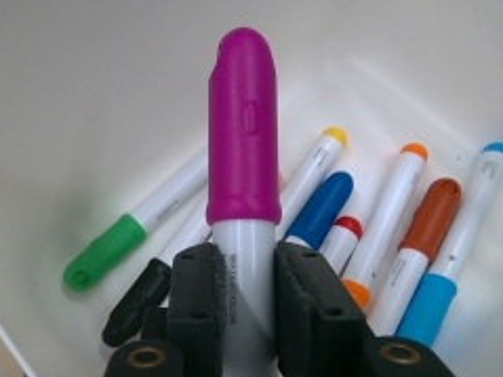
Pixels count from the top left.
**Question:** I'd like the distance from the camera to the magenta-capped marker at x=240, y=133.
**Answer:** 106 mm

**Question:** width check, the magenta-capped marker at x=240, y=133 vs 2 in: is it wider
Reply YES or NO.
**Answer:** NO

